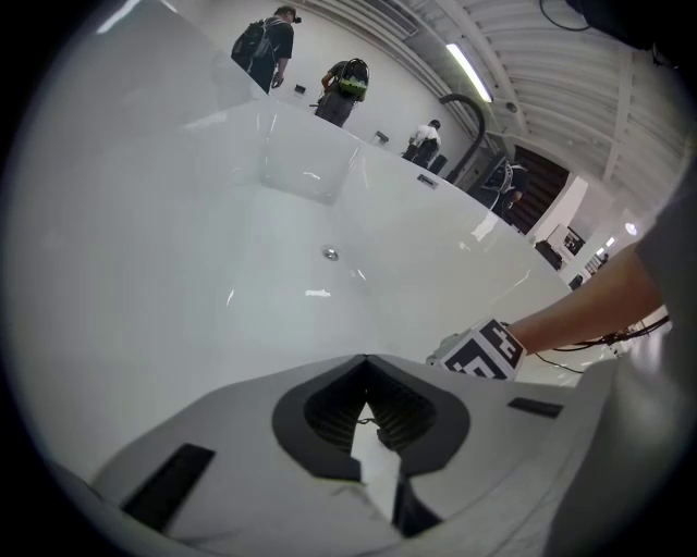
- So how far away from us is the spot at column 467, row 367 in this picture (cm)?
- About 14.7 cm from the camera.
